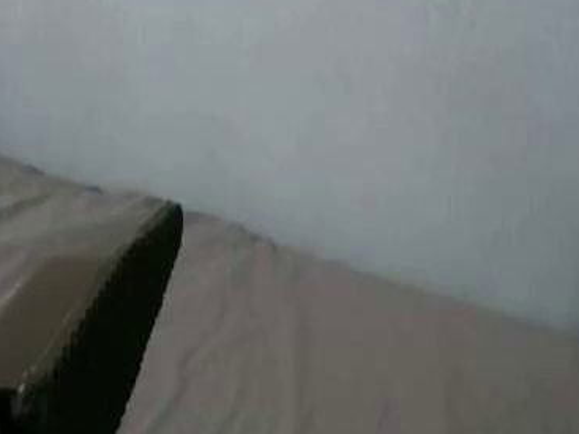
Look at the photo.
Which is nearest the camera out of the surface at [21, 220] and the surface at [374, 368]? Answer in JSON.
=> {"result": "surface at [374, 368]"}
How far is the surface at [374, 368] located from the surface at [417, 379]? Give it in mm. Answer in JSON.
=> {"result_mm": 38}
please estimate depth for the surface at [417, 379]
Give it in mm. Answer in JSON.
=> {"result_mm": 441}
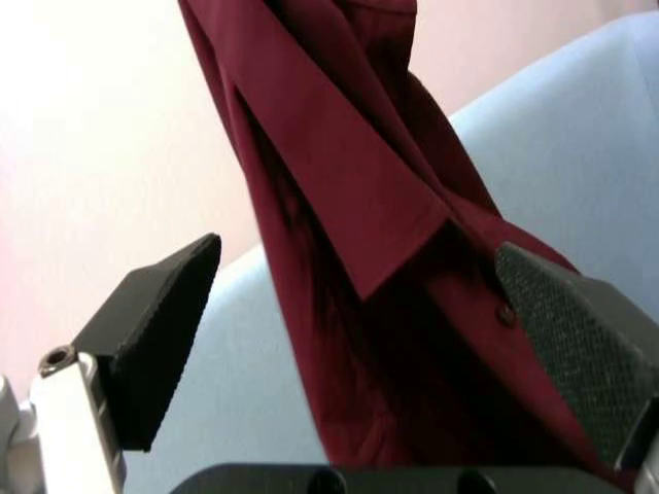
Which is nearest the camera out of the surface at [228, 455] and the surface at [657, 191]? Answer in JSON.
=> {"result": "surface at [657, 191]"}
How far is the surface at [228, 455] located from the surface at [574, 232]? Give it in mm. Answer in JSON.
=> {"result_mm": 534}
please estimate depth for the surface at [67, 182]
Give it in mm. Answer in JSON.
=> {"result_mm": 541}
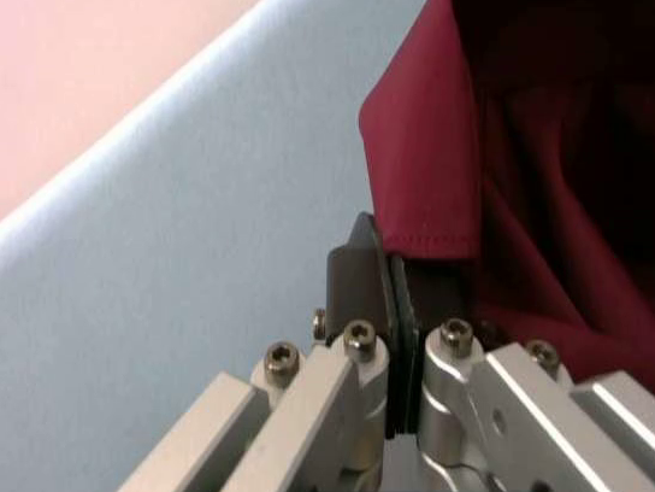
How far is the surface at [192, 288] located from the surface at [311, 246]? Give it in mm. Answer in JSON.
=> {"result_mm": 172}
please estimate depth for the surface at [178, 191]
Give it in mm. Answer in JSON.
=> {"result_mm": 525}
